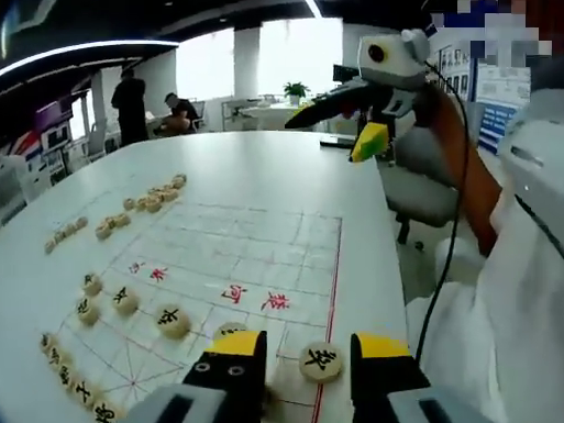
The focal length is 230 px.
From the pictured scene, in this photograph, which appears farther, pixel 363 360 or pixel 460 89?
pixel 460 89

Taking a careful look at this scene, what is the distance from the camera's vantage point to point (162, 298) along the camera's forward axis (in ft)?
0.579

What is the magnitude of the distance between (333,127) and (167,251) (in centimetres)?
207.5

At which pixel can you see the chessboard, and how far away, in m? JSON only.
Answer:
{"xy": [251, 262], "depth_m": 0.218}

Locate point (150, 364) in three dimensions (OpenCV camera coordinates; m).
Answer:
(-0.098, 0.106, 0.120)

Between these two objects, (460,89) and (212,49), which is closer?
(460,89)

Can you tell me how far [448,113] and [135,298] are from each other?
0.442 meters

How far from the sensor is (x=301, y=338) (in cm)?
14.4

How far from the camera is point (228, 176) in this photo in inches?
16.83

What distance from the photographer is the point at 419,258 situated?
4.053 ft

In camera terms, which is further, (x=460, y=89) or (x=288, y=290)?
(x=460, y=89)

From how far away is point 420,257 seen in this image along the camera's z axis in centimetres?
124.1

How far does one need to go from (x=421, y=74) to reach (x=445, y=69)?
3.266 meters

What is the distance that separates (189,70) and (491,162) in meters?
5.728

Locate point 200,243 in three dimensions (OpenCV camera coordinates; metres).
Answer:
(-0.092, 0.034, 0.248)

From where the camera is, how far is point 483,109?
2.520ft

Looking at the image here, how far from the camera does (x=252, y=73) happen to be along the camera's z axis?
413.5 cm

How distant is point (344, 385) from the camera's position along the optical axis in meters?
0.110
